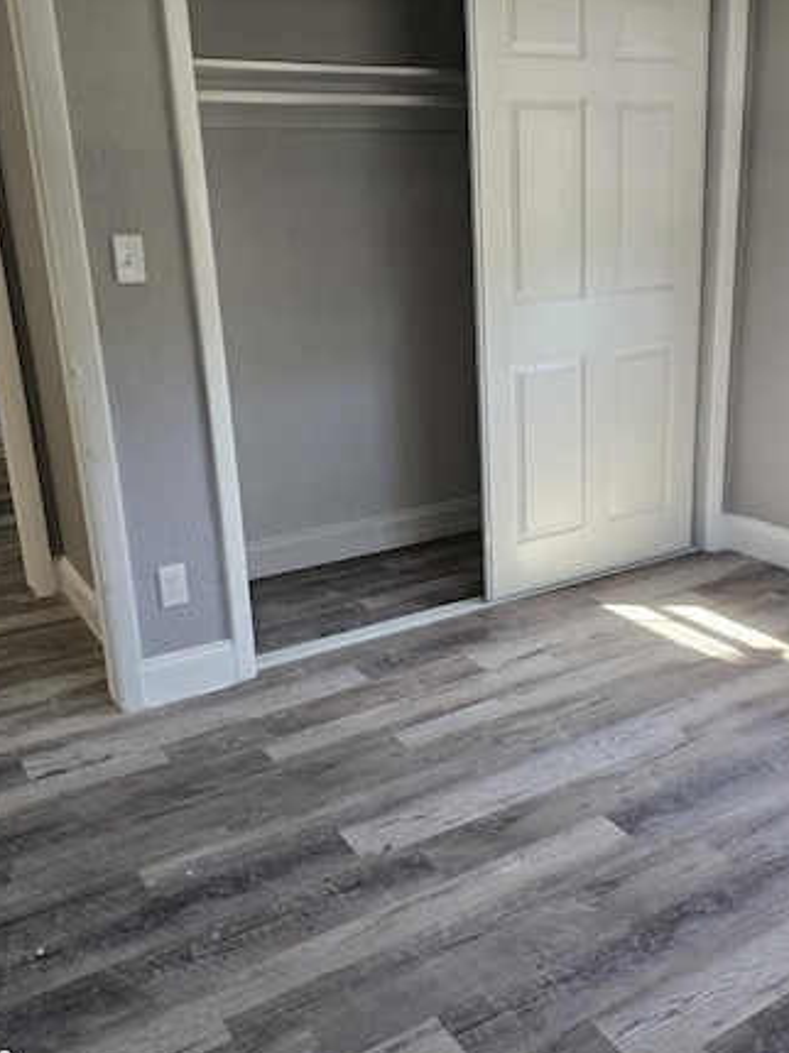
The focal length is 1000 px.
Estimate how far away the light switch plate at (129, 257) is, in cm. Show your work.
Endpoints: (127, 234), (131, 285)
Physical size ≈ 13.5 cm
Apparent size = √((131 − 127)² + (285 − 234)²) = 51 px
Distance = focal length × physical size / apparent size = 1000 × 13.5 / 51 = 264.7 cm
